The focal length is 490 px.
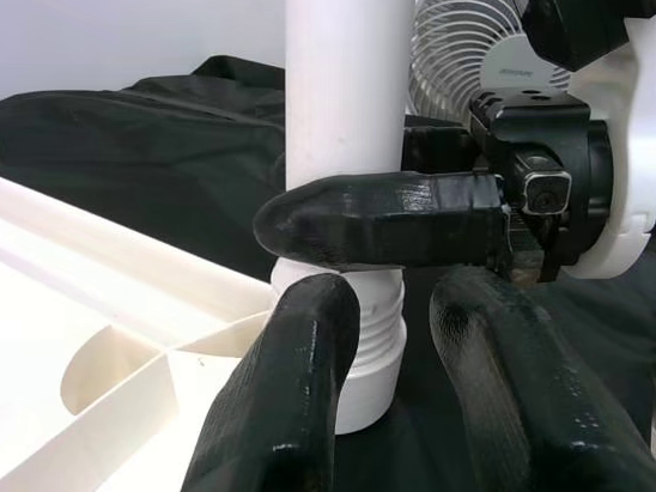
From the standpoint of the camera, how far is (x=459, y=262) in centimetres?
13.4

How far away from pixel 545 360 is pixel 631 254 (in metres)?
0.099

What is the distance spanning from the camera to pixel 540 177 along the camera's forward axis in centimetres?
12.5

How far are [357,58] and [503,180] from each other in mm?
53

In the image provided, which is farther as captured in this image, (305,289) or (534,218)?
(534,218)

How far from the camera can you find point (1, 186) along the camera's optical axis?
0.902ft

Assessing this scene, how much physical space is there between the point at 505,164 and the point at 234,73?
643 mm

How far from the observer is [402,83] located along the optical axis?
0.474 ft

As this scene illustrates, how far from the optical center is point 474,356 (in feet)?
0.241

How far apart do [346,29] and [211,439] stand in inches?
4.34

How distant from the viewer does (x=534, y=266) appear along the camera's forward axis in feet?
0.427

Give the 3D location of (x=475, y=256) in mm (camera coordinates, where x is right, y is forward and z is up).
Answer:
(41, 132, -3)

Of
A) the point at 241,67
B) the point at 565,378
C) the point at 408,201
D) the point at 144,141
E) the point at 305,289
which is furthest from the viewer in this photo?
the point at 241,67

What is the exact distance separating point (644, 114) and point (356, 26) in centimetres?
8.1

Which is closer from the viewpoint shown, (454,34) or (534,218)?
(534,218)

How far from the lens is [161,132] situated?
484 mm

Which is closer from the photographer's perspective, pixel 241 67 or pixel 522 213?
pixel 522 213

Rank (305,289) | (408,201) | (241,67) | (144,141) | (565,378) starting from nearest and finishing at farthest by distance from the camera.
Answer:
(565,378)
(305,289)
(408,201)
(144,141)
(241,67)

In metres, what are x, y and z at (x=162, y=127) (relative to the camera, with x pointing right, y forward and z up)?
(-0.164, 0.494, 0.118)

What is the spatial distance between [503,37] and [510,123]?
430mm

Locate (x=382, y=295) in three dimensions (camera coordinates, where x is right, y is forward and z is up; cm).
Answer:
(1.9, 16.5, -1.7)

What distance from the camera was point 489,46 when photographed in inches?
20.10

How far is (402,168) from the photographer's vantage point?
17.8 cm
